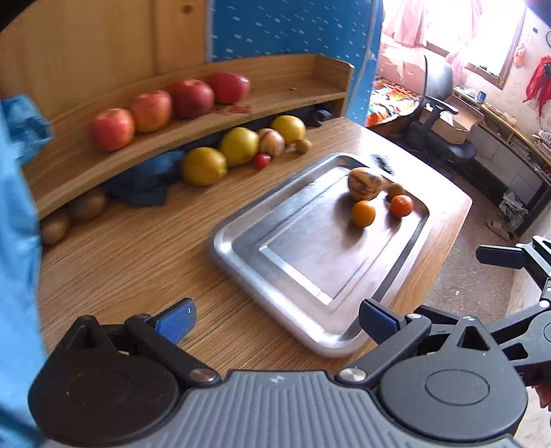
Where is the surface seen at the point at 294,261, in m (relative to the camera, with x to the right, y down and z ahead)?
(0.019, 0.025, 0.288)

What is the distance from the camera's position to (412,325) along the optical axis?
0.084 metres

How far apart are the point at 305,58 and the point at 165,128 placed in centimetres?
37.2

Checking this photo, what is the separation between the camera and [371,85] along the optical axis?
592 millimetres

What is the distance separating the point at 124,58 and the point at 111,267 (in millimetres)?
312

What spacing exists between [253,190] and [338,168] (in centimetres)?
15.3

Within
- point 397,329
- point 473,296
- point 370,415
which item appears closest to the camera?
point 370,415

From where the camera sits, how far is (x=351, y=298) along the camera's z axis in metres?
0.264

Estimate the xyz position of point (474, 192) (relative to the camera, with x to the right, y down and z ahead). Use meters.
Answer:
(1.714, -0.399, 1.707)

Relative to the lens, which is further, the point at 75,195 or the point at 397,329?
the point at 75,195

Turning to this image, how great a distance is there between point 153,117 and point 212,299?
259 millimetres

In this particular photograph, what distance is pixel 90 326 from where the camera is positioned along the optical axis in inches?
2.94

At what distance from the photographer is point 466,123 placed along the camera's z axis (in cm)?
123.8

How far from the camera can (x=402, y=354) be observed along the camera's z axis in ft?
0.226

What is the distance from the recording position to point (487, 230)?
1433 millimetres

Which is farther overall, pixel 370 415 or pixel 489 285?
pixel 489 285

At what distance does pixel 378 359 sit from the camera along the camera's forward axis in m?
0.067

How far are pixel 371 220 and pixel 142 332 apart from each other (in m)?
0.297

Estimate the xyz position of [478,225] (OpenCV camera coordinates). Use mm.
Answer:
(1484, -94, 1452)

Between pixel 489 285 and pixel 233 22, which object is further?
pixel 489 285

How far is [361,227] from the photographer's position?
0.330 m

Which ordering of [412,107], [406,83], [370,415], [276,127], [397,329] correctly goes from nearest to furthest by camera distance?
[370,415] → [397,329] → [276,127] → [412,107] → [406,83]

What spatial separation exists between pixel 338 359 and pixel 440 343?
0.529 ft
